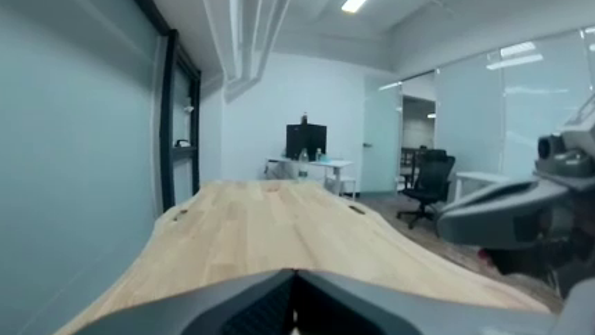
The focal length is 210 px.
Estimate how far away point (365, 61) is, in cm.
360.9
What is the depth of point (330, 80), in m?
3.476
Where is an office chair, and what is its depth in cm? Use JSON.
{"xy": [429, 184], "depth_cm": 266.0}
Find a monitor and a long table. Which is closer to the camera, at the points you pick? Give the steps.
Monitor: pixel (306, 143), depth ≈ 257.6 cm
Long table: pixel (274, 223), depth ≈ 66.6 cm
Compare the depths: 66.6 < 257.6
Closer: long table
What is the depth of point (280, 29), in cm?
316.6
